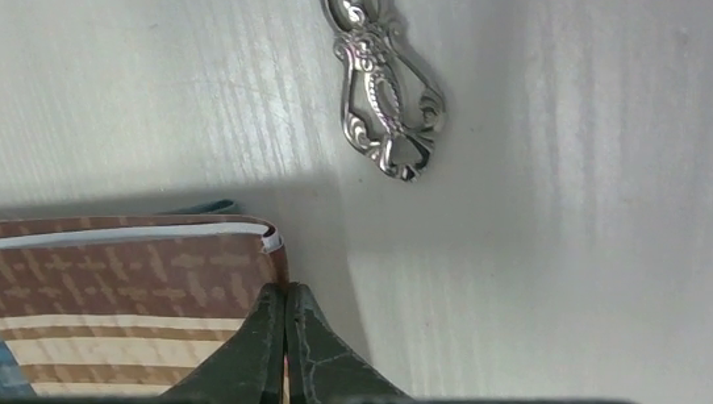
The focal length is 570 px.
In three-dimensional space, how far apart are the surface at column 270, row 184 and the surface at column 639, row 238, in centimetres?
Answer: 9.4 cm
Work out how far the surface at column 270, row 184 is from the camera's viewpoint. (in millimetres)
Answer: 157 mm
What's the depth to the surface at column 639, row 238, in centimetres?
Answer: 14.6 cm
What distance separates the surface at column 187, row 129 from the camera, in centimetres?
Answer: 15.5 cm
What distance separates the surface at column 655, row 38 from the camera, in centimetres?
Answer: 12.8 cm
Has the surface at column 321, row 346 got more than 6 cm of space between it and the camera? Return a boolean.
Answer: true
